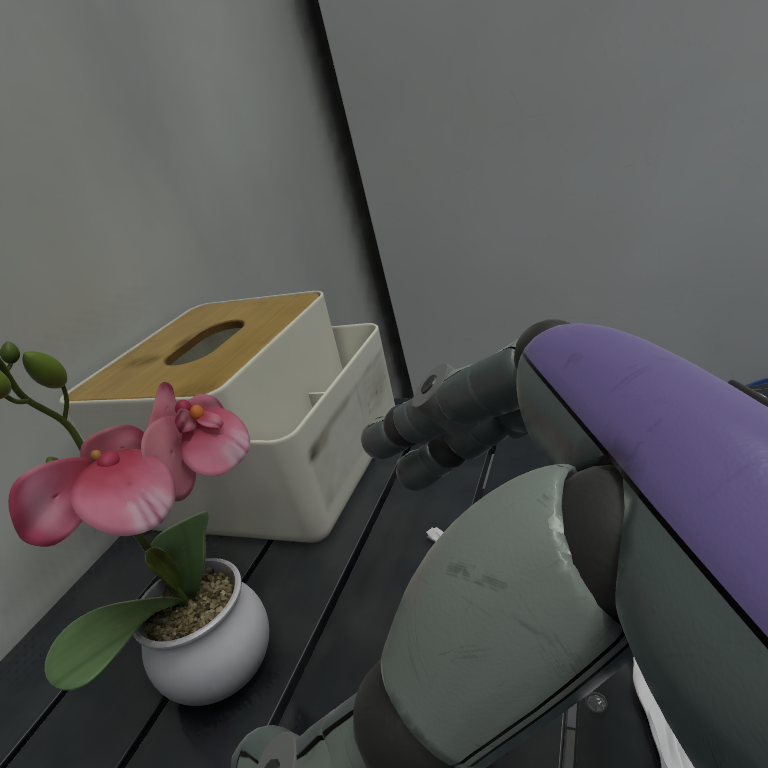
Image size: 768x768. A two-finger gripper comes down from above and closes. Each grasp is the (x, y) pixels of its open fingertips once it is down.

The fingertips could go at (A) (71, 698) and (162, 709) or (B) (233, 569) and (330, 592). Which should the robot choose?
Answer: A

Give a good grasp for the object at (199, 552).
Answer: [[26, 698], [244, 566]]

